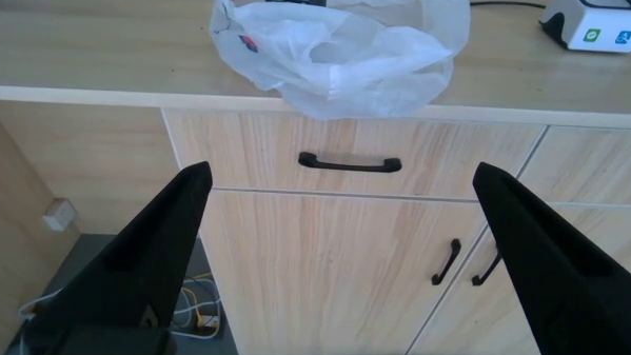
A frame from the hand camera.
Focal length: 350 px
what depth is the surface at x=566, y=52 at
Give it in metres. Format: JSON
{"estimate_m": 0.490}

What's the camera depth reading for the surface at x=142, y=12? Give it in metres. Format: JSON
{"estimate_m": 0.549}

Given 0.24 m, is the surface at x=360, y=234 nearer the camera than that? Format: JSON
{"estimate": false}

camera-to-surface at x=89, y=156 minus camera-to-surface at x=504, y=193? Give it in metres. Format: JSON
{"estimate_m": 0.929}

